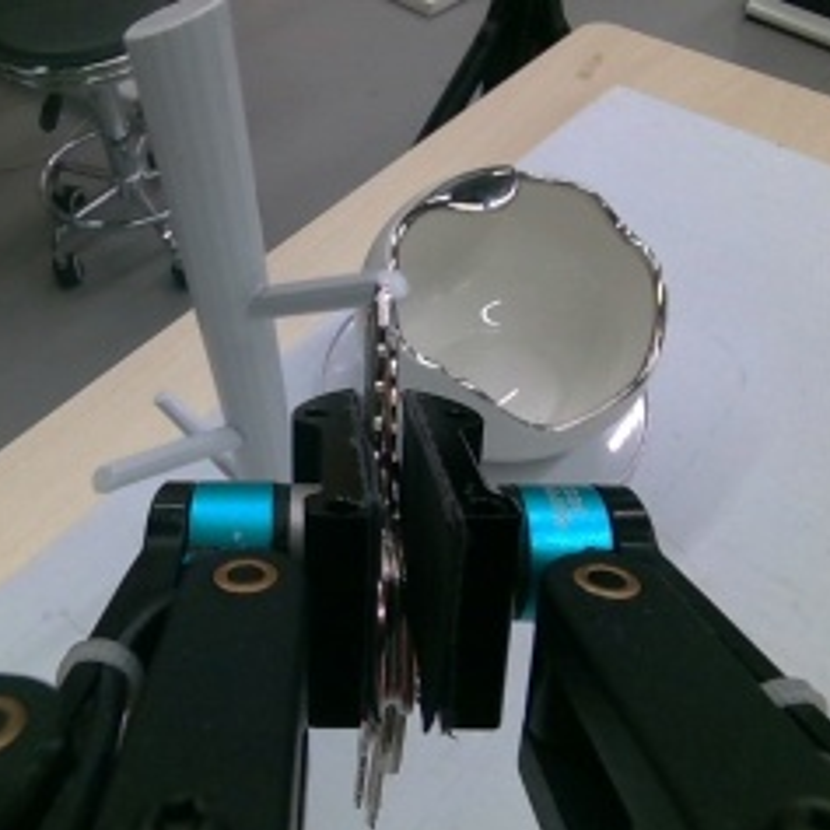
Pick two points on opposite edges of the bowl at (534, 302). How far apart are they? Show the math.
Actual size ≈ 12.2 cm
Opposite edges: (413, 203), (621, 411)
Apparent size = √((621 - 413)² + (411 - 203)²) = 294 px
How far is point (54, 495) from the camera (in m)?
0.395
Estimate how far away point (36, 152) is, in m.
1.662
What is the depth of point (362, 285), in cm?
15.2
